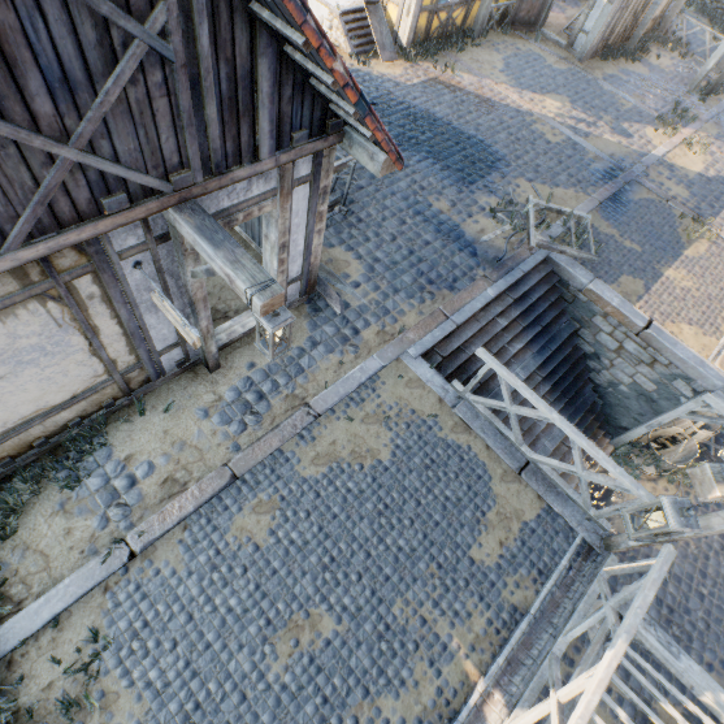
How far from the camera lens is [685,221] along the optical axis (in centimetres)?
1101

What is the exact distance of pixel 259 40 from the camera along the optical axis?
326 centimetres

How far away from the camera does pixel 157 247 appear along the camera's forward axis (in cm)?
429

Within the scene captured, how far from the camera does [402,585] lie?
518 centimetres

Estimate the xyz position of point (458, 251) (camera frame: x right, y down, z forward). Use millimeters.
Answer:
(1965, -2253, 8702)

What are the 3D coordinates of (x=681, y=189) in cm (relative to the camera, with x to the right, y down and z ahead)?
(868, -467, 1178)

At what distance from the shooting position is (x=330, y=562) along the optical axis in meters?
5.16

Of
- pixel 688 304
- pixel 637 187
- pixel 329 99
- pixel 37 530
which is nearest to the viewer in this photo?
pixel 329 99

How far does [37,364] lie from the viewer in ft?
13.8

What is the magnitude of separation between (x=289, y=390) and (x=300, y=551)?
2.29m

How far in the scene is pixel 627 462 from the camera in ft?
34.2

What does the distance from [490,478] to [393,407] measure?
5.84ft

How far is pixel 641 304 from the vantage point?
8.96 m

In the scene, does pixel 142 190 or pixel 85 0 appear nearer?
pixel 85 0

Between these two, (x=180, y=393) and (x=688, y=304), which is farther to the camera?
(x=688, y=304)

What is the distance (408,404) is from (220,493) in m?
3.05

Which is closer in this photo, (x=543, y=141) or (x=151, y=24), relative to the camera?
(x=151, y=24)

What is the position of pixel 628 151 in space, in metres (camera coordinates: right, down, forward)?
(7.59, -5.99, 12.35)

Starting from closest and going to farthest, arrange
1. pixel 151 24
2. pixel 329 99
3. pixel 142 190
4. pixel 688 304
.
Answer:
pixel 151 24 → pixel 142 190 → pixel 329 99 → pixel 688 304

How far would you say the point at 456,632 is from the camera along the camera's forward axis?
5.03 metres

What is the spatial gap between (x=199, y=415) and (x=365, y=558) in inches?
118

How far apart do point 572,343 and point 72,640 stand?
10.2 m

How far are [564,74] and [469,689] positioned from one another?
17.3m
